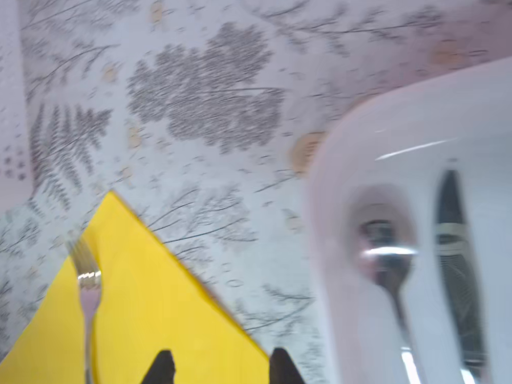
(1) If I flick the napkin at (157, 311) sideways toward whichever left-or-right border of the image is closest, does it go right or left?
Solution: left
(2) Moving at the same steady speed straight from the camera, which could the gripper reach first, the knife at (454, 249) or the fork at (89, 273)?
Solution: the knife
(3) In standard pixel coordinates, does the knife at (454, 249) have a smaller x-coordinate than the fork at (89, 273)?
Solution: no
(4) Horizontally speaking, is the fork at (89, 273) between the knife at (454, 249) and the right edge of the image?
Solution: no
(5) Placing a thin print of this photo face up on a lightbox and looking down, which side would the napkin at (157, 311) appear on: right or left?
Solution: left
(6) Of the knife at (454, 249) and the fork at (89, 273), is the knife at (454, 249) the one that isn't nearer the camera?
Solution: no
